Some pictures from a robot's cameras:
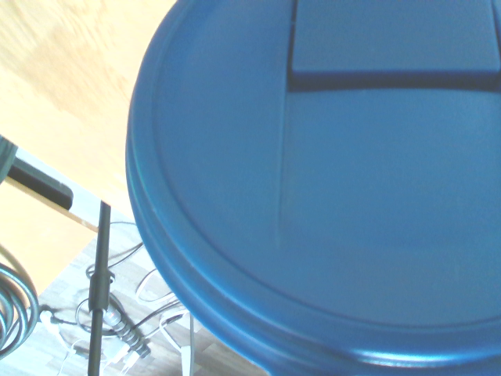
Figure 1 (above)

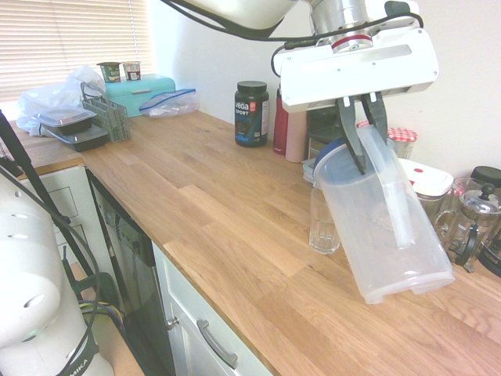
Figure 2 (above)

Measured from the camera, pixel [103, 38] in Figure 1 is 334 mm away.
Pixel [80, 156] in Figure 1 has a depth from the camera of 384 mm.
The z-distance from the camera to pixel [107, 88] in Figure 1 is 355 mm.
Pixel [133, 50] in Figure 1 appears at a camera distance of 342 mm.
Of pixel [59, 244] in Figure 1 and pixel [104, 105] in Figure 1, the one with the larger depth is pixel [59, 244] in Figure 1.
